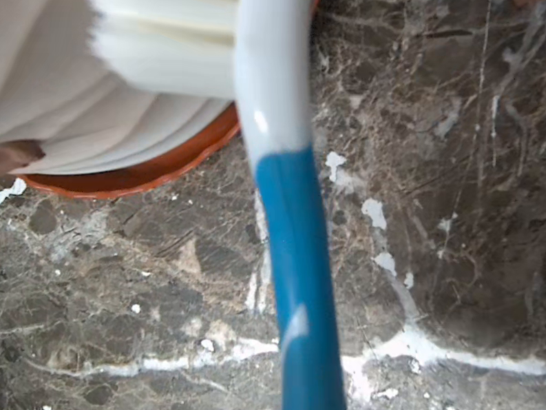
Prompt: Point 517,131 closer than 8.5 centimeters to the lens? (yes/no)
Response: No.

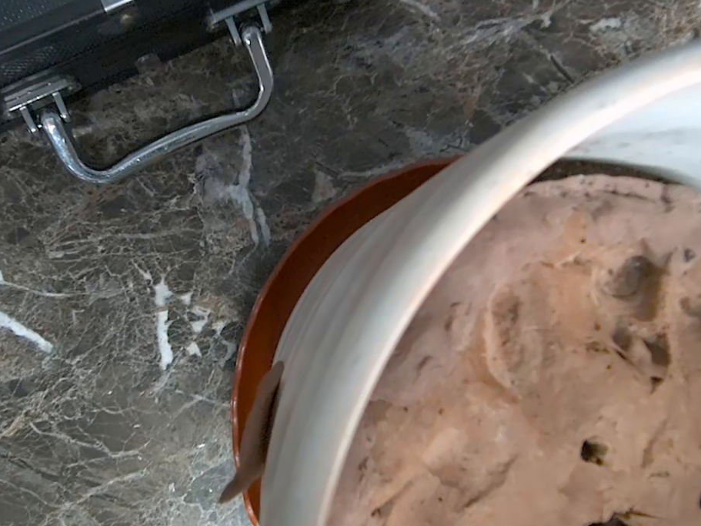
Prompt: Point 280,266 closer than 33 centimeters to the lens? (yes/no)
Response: Yes.

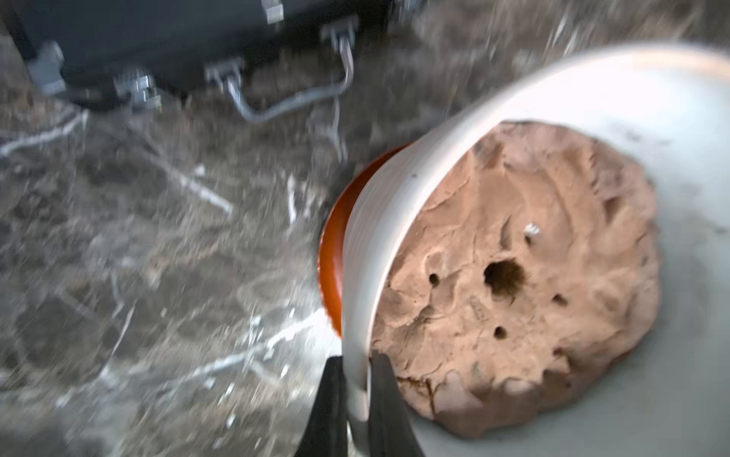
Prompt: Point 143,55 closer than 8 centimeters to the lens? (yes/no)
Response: No.

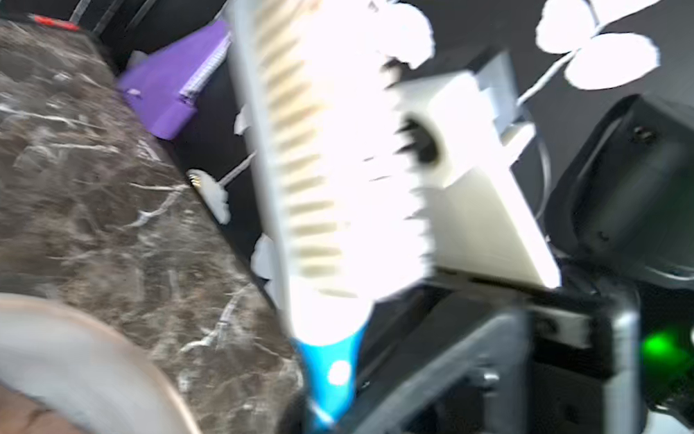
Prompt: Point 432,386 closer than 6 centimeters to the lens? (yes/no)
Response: No.

